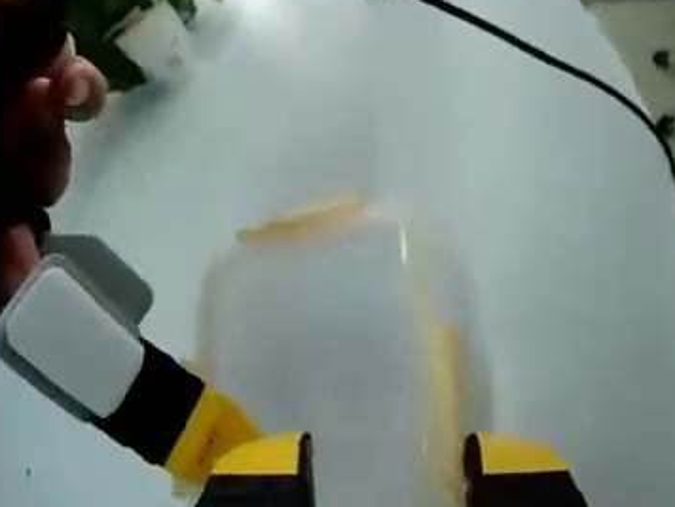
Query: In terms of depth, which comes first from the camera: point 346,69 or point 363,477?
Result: point 363,477
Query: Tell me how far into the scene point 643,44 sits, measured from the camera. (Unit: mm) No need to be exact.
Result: 992 millimeters
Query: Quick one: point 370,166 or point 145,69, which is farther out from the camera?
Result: point 145,69
